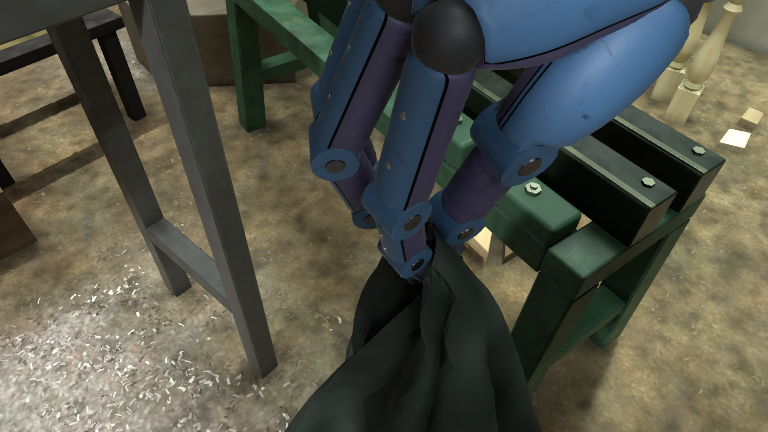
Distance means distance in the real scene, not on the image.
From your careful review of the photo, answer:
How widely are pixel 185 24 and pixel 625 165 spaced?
0.542 m

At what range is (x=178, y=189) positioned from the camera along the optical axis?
1333 mm

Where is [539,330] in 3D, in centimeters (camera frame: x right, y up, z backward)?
(22.0, -16.2, -73.9)

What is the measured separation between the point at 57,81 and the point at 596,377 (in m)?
1.748

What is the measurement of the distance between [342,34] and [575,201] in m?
0.616

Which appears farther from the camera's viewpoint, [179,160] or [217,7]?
[217,7]

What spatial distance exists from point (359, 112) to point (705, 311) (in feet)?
3.986

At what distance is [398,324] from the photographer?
0.213 m

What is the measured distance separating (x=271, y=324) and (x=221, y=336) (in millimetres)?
100

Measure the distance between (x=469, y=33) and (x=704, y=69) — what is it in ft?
5.396

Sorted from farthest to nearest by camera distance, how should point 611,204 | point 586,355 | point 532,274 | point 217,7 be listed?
1. point 217,7
2. point 532,274
3. point 586,355
4. point 611,204

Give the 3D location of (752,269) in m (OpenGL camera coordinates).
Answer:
(0.848, -0.123, -1.202)

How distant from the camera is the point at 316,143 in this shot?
168mm

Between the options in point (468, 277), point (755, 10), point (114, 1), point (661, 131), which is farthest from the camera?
point (755, 10)

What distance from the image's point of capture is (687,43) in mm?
1526

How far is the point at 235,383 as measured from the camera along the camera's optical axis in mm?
980

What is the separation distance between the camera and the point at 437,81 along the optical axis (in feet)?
0.391

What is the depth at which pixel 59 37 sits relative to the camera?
68.1 cm

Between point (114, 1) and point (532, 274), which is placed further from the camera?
point (532, 274)

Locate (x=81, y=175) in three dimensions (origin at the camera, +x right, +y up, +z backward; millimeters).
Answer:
(-788, 105, -1360)

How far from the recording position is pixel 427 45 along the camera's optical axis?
0.115 m

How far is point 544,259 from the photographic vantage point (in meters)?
0.678

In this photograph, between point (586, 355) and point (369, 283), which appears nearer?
point (369, 283)
